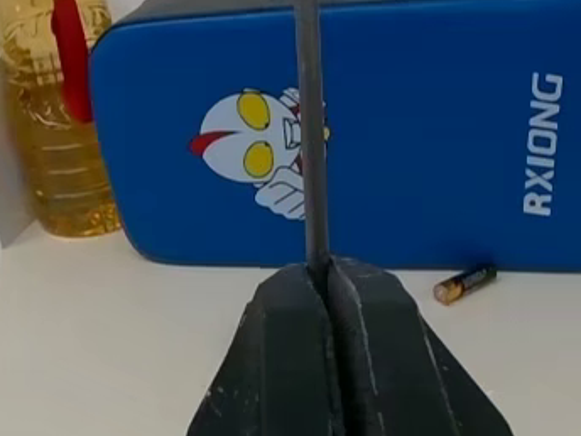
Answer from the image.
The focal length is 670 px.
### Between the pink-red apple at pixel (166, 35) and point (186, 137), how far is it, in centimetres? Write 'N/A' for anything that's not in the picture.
N/A

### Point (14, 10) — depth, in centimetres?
49.5 cm.

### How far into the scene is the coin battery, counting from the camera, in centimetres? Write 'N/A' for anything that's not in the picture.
N/A

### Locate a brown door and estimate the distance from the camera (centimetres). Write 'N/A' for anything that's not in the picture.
N/A

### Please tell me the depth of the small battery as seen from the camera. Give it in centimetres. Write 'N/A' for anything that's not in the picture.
Looks like 44.8 cm.

